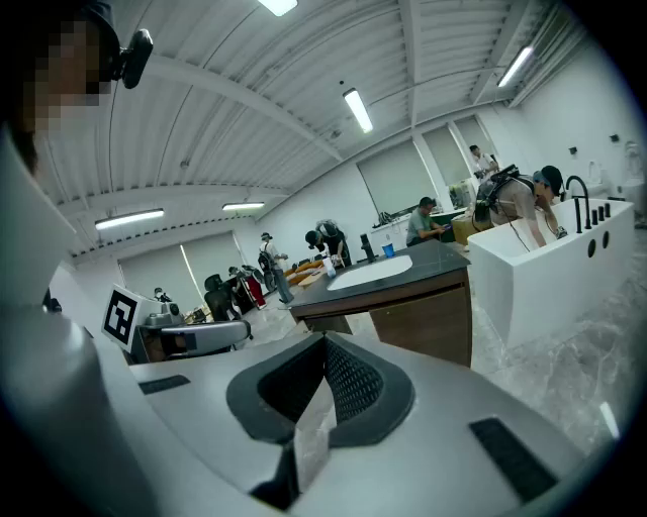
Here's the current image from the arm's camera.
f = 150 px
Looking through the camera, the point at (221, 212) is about 155in away.
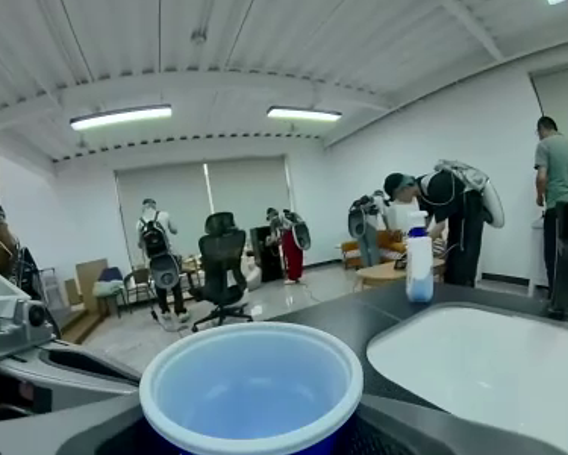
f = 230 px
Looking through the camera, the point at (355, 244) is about 174in away.
